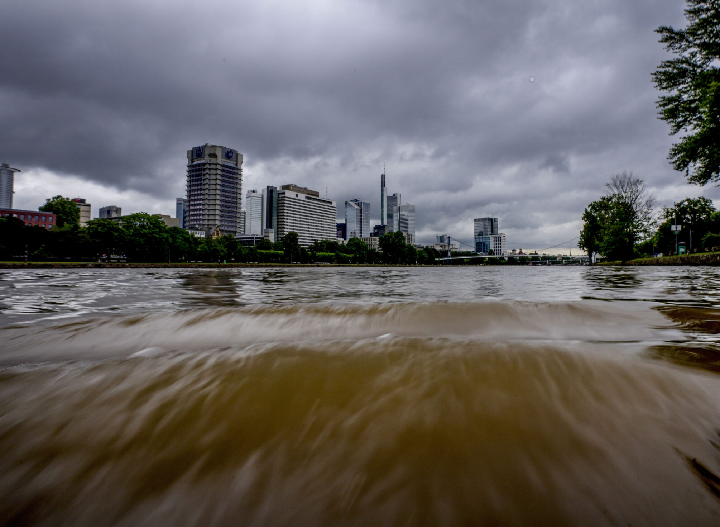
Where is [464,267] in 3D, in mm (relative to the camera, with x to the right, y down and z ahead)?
(23222, 876, 71264)

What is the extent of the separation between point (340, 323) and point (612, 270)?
2873 centimetres

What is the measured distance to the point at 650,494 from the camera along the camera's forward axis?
3.42ft

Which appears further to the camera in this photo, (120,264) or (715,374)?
(120,264)

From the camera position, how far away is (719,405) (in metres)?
1.53

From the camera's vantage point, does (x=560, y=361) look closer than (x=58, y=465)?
No

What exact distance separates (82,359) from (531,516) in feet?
11.5

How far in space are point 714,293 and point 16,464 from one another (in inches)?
414

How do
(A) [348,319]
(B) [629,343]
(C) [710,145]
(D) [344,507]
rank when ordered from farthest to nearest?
1. (C) [710,145]
2. (A) [348,319]
3. (B) [629,343]
4. (D) [344,507]

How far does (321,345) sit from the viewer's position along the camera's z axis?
2.63 meters

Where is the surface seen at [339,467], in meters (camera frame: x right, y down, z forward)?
(-0.08, 0.77, 1.22)

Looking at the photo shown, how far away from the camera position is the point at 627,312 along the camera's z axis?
442 centimetres

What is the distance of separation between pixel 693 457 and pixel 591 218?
73874 millimetres

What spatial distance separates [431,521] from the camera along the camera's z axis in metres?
0.99

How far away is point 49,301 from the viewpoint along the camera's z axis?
22.2 ft

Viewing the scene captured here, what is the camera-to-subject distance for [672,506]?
1004mm

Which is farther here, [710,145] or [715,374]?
[710,145]

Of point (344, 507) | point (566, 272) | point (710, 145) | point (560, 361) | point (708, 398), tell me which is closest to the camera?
point (344, 507)

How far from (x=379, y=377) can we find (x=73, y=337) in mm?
3676

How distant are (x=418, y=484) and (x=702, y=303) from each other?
673 centimetres

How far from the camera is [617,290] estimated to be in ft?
26.8

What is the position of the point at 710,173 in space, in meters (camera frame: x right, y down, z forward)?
(18.72, -4.80, 17.14)

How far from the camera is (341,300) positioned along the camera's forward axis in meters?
6.63
